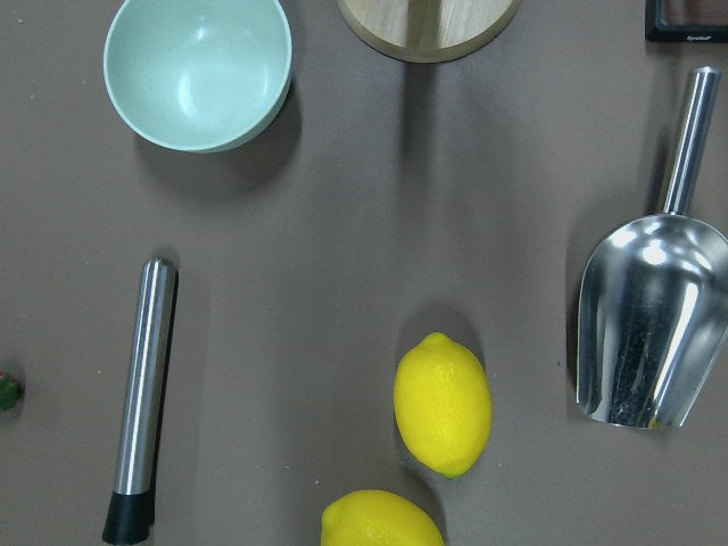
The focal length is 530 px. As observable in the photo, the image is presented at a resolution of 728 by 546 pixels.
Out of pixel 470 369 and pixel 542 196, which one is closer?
pixel 470 369

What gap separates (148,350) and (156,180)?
134mm

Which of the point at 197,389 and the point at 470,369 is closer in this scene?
the point at 470,369

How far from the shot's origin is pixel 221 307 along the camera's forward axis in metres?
0.406

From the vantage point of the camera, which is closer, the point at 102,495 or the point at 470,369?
the point at 470,369

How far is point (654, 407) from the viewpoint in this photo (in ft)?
1.145

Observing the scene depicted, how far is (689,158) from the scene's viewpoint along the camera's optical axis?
1.081 feet

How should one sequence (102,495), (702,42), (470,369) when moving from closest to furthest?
(470,369)
(702,42)
(102,495)

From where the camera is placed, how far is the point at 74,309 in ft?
1.368

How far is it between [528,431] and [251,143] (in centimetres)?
29.9

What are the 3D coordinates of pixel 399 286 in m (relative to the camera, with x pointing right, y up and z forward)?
(0.026, -0.011, 0.393)

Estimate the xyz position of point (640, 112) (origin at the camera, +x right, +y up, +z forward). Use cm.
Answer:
(20.1, 11.6, 38.3)

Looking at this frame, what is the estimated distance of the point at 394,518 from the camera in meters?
0.336

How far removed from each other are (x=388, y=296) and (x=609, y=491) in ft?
0.679

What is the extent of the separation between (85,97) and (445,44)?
0.291 metres

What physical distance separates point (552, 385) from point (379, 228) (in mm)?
169

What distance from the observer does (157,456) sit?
1.321 ft

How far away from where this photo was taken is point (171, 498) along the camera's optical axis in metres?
0.399

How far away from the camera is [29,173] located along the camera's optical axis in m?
0.429

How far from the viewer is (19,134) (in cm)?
43.2

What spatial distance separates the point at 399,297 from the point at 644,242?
167 mm

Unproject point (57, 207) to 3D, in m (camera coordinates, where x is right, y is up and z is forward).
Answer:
(-0.249, 0.051, 0.424)

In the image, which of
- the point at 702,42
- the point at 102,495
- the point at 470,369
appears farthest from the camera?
the point at 102,495
